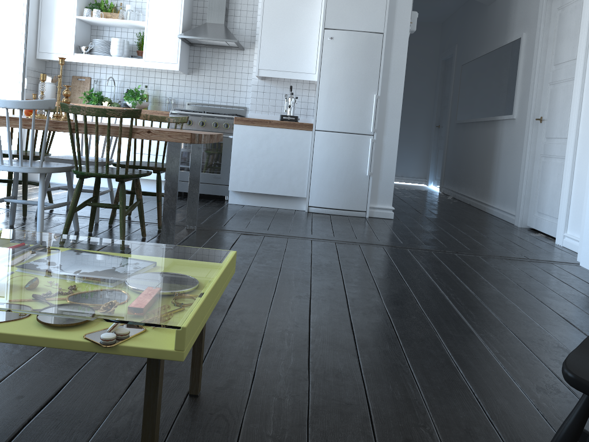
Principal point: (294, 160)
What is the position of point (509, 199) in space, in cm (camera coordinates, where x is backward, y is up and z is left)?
(-565, -43, -240)

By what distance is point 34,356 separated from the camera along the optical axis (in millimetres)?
1583

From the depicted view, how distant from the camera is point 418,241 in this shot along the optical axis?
4.02 m

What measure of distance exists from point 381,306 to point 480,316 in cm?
46

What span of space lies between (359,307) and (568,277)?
5.70ft

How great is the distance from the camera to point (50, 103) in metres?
2.85

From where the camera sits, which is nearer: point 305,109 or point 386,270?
point 386,270

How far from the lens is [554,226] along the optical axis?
470 cm

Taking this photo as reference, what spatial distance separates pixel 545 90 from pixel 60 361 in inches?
197

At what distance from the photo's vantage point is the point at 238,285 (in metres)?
2.47

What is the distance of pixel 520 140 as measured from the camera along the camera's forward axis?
5.50 meters

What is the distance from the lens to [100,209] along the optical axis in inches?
165

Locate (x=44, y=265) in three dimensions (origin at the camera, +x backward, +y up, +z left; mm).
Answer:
(-6751, -1399, 3339)

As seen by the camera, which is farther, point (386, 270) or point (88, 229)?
point (88, 229)

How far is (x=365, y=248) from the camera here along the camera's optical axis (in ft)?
11.8

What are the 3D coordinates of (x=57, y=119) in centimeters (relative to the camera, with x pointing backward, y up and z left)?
(-323, 26, 151)

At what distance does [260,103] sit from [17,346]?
4.27 metres

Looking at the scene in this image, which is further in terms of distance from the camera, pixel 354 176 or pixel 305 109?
pixel 305 109

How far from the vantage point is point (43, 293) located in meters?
7.51

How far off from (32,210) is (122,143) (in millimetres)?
1670

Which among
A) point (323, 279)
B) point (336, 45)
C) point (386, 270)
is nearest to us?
point (323, 279)

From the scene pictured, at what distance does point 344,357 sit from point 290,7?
4.16 meters

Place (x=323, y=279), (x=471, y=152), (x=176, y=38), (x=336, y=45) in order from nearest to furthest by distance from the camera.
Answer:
(x=323, y=279) < (x=336, y=45) < (x=176, y=38) < (x=471, y=152)
